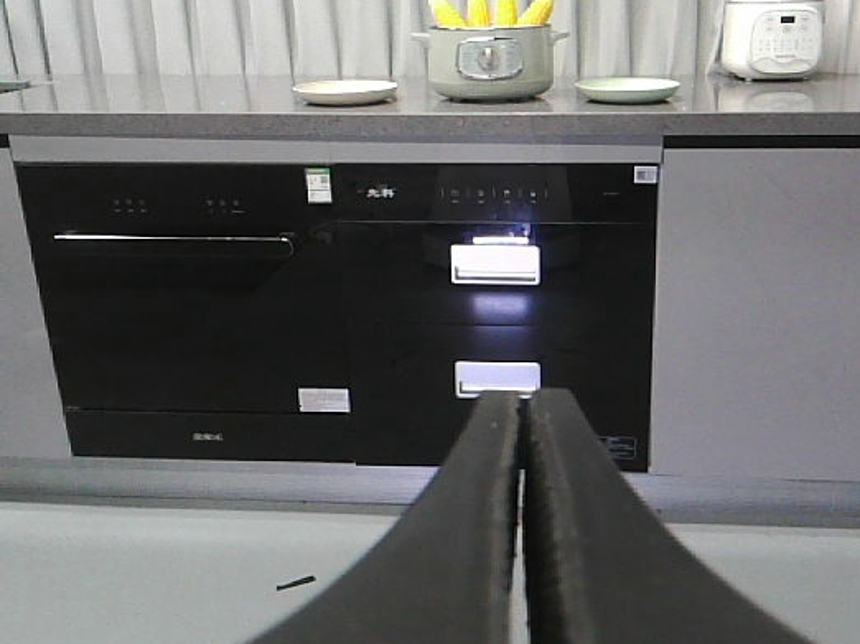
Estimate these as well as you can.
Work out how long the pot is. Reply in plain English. I'd guess 0.24m.
